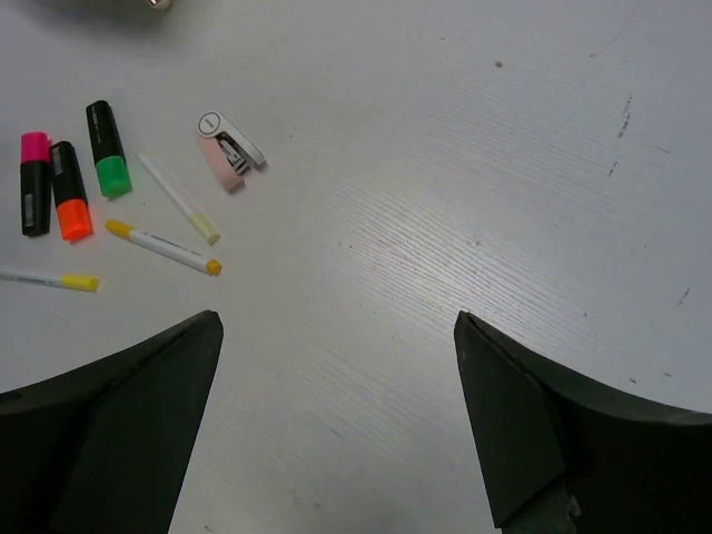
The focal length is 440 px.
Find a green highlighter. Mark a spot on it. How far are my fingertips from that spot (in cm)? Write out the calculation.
Where the fingertips would meet: pixel (337, 322), depth ≈ 14.9 cm
Green highlighter: pixel (109, 161), depth ≈ 40.1 cm
Ahead = object depth - fingertip depth = 40.1 - 14.9 = 25.2 cm
Right of the fingertips ≈ -22.3 cm
Down from the fingertips ≈ -12.0 cm
Total distance = √(ahead² + right² + down²) = √(25.2² + (-22.3)² + (-12.0)²) = 35.7 cm
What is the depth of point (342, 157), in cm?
37.3
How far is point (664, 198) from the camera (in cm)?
31.5
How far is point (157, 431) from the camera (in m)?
0.10
